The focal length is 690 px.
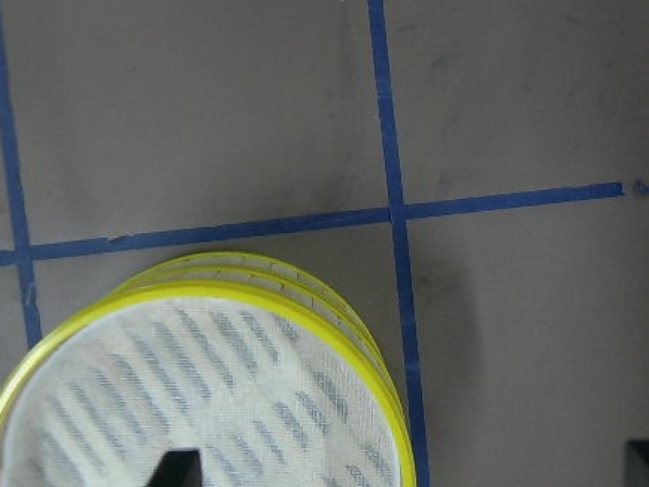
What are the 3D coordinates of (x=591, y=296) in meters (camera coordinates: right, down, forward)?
(0.183, 0.036, 0.466)

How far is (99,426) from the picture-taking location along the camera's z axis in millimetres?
383

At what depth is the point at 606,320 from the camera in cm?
46.8

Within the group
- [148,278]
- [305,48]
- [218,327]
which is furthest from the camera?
[305,48]

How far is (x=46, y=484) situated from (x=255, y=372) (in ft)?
0.414

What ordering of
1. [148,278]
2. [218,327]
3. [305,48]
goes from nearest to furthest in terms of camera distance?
[218,327] → [148,278] → [305,48]

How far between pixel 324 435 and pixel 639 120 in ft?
0.957

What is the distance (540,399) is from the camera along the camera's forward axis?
1.556ft

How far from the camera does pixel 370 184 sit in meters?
0.457

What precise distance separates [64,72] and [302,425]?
268 mm

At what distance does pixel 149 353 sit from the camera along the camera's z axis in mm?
377

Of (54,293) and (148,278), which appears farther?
(54,293)

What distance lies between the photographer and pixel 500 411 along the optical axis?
1.559 ft

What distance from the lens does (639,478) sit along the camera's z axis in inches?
5.44

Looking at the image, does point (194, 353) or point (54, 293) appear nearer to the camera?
point (194, 353)

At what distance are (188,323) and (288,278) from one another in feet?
0.206

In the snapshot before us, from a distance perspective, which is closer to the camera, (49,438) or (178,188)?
(49,438)

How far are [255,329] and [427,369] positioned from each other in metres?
0.148

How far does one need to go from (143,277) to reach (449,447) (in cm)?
23.4

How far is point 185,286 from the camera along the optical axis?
0.346 meters

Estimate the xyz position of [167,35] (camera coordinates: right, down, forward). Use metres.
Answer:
(-0.101, -0.135, 0.445)

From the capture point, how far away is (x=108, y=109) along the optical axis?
1.477 ft

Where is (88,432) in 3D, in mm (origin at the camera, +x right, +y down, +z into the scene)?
(-126, 101, 383)
